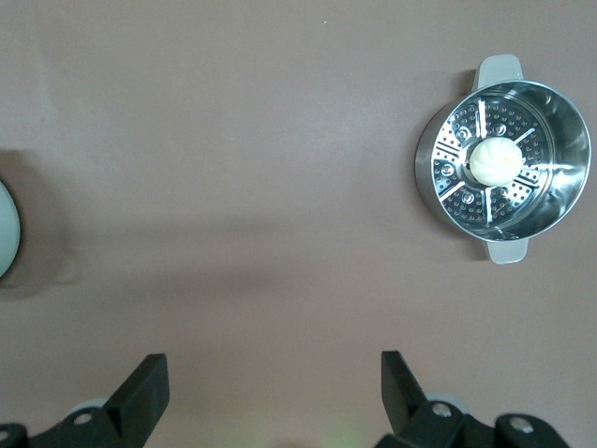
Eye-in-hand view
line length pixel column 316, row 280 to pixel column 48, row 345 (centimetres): 50.6
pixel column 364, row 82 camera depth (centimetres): 58.8
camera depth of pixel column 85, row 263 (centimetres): 63.7
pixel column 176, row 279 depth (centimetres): 64.0
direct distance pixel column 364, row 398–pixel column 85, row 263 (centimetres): 56.2
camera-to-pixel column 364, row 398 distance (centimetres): 67.4
